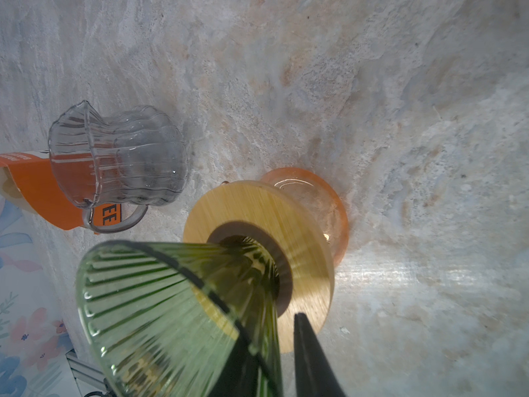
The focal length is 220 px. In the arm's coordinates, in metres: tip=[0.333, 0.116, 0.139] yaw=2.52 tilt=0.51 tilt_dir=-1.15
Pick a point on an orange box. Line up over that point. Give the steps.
Orange box: at (19, 174)
Going straight down, the gripper lands at: (296, 290)
Gap right in the picture: about -0.299 m
Gap up in the picture: about 0.044 m
Picture right, in the arm's axes = (cos(yaw), sin(yaw)) = (cos(2.52), sin(2.52)) = (-0.813, 0.582)
Picture up, in the arm's axes = (-sin(yaw), cos(yaw)) = (-0.582, -0.813)
Move = gap right * picture right + gap up * picture up = -0.299 * (-0.813, 0.582) + 0.044 * (-0.582, -0.813) = (0.217, -0.210) m
New position = tip + move = (0.333, 0.116) + (0.217, -0.210) = (0.550, -0.094) m
Distance to move = sqrt(0.217^2 + (-0.210)^2) = 0.302 m
Lined up before moving (within 0.02 m)? 0.302 >= 0.02, so no
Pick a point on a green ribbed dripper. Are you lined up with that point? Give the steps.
Green ribbed dripper: at (178, 306)
Going straight down, the gripper lands at: (296, 290)
Gap right in the picture: about -0.055 m
Gap up in the picture: about -0.007 m
Picture right, in the arm's axes = (cos(yaw), sin(yaw)) = (cos(2.52), sin(2.52)) = (-0.813, 0.582)
Picture up, in the arm's axes = (-sin(yaw), cos(yaw)) = (-0.582, -0.813)
Move = gap right * picture right + gap up * picture up = -0.055 * (-0.813, 0.582) + (-0.007) * (-0.582, -0.813) = (0.049, -0.026) m
New position = tip + move = (0.333, 0.116) + (0.049, -0.026) = (0.382, 0.090) m
Distance to move = sqrt(0.049^2 + (-0.026)^2) = 0.055 m
Lined up (within 0.02 m)? 0.055 >= 0.02, so no
